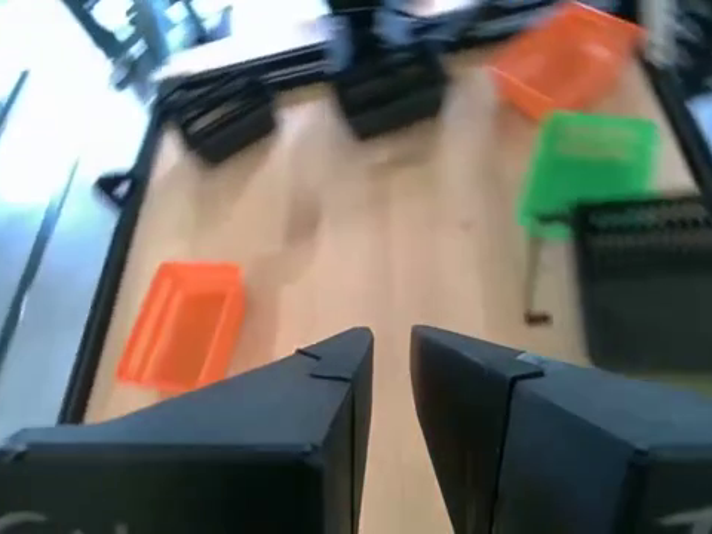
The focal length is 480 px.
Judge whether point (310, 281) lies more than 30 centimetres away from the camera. Yep.
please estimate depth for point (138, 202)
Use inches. ~30.7 inches.
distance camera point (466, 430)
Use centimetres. ~7.1 centimetres.
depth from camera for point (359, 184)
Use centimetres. ~66.4 centimetres.
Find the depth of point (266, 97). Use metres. ~0.759 metres.
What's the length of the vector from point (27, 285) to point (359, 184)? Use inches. ~79.4 inches.
